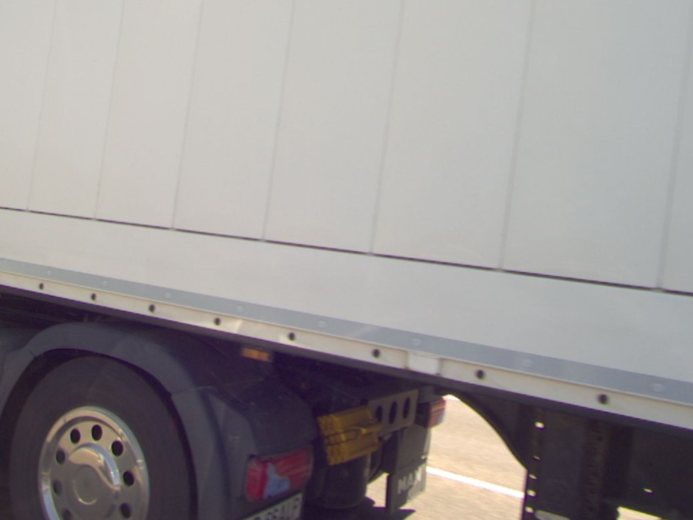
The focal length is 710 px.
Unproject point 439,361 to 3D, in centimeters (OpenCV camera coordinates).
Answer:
(26, 28, 207)

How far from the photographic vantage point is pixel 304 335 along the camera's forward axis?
7.26 feet

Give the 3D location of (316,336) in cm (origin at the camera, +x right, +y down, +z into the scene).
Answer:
(-10, 23, 220)

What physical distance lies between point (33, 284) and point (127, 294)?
0.52 m

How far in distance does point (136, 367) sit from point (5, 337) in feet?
2.55

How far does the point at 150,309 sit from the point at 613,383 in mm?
1560

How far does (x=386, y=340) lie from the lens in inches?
84.4

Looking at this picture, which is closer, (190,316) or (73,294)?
(190,316)

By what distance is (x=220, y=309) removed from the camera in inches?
96.4

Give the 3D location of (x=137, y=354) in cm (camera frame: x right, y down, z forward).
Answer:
(-87, 38, 286)

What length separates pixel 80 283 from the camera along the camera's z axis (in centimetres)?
275

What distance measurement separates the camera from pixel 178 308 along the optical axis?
2513 mm

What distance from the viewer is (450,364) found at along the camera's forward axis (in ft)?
6.76

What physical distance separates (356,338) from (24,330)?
2334mm

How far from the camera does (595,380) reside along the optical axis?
1.87 metres

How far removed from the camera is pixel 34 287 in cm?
280

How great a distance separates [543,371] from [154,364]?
1765 millimetres

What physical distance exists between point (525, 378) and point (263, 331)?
0.83m

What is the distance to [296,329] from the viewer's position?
2.25 meters
